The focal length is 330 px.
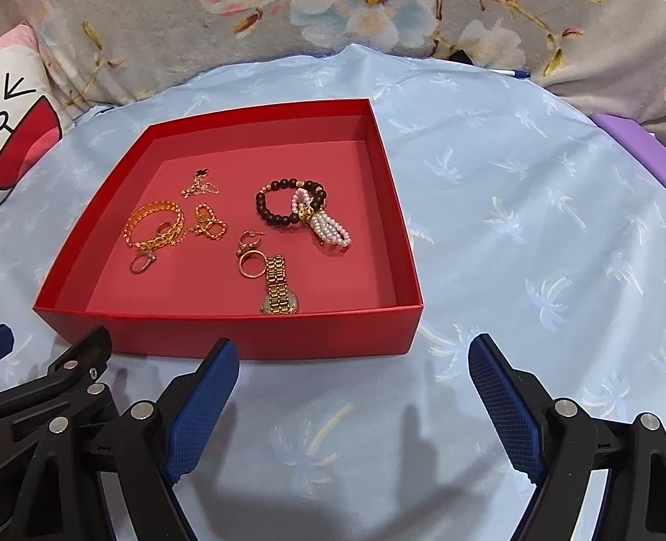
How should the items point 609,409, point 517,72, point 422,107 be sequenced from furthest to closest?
point 517,72
point 422,107
point 609,409

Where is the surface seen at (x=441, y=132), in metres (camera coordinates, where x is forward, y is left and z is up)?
(0.324, -0.117, 0.150)

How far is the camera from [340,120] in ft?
1.011

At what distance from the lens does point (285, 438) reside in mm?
153

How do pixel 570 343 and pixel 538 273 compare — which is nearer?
pixel 570 343

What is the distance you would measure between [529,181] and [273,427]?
12.02 inches

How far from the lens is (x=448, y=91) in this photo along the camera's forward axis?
361mm

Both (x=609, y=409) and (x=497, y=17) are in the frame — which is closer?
(x=609, y=409)

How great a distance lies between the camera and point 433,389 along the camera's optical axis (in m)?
0.166

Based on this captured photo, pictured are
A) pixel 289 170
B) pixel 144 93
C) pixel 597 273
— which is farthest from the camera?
pixel 144 93

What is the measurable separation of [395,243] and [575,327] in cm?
13.8

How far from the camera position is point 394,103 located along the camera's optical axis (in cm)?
35.9

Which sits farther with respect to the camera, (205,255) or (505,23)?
(505,23)

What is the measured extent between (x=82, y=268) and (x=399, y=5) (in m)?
0.512

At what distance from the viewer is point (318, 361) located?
18.1 centimetres

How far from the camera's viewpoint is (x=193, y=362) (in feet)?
0.598

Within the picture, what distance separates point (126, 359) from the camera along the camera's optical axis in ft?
0.594

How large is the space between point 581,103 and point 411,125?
0.373m

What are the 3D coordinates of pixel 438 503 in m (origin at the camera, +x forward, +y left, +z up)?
(0.125, -0.049, -0.114)

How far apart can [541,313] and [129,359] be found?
0.274 metres

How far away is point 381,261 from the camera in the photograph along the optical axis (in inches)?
8.81

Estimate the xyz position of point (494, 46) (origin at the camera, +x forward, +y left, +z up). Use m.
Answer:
(0.401, -0.259, 0.365)

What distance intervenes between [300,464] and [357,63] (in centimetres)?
46.9
